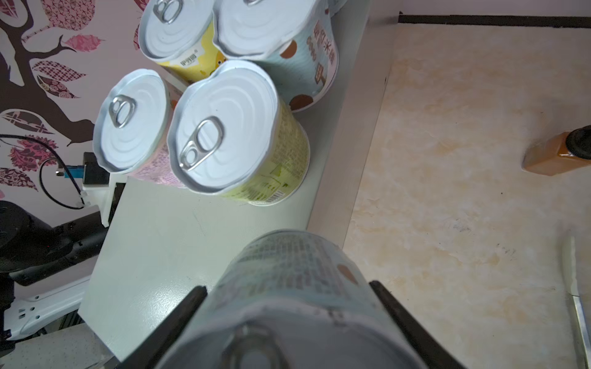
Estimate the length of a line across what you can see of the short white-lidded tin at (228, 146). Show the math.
Physical size ≈ 7.2 cm
Endpoints: (178, 178), (288, 109)
Size in pixels = √((288 − 178)² + (178 − 109)²) = 130 px
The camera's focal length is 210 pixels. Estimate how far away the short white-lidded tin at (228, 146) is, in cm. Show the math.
Depth = focal length × physical size / size in pixels = 210 × 7.2 / 130 = 11.6 cm
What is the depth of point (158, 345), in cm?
6.1
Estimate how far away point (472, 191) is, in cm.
39.8
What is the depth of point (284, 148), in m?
0.116
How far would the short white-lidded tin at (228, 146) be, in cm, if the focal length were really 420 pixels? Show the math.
Depth = focal length × physical size / size in pixels = 420 × 7.2 / 130 = 23.3 cm
